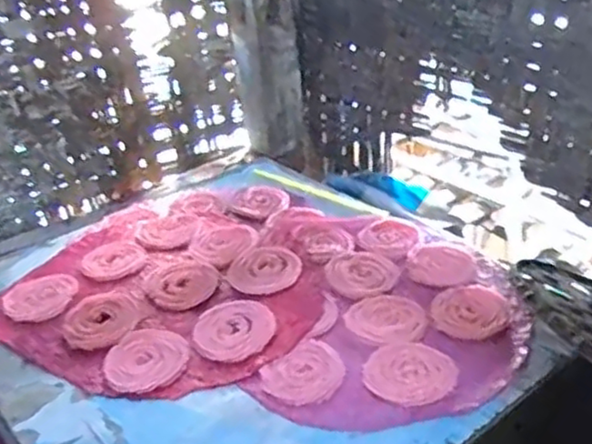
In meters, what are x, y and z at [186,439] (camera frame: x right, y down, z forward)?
(-0.096, 0.192, 0.609)

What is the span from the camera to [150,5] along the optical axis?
1.206 m

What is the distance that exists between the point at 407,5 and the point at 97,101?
0.568m

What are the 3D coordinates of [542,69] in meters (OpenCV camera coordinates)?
(0.332, -0.205, 0.923)

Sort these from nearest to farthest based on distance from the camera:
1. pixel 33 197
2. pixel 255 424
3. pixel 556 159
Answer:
pixel 255 424 → pixel 556 159 → pixel 33 197

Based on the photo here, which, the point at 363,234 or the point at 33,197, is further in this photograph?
the point at 33,197

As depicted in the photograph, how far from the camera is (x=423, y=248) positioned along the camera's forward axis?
848 millimetres

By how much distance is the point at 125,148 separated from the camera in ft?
4.198

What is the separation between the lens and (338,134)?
1.326 metres

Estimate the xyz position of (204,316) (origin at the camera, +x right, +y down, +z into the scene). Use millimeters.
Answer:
(-100, 102, 749)

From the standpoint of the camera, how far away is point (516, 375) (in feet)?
2.112

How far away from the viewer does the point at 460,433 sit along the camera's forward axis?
23.00 inches

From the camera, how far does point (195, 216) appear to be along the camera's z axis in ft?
3.127

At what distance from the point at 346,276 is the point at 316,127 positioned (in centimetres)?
60.0

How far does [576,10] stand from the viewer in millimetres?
847

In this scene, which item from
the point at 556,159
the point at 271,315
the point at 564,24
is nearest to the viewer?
the point at 271,315

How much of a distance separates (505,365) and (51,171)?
87.3 centimetres

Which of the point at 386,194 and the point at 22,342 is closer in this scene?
the point at 22,342

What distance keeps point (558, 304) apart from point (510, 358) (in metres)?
0.074

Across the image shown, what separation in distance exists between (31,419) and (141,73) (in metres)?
0.747

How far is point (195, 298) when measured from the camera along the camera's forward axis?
2.562ft

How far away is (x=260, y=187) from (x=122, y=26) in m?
0.418

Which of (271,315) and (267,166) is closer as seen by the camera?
(271,315)
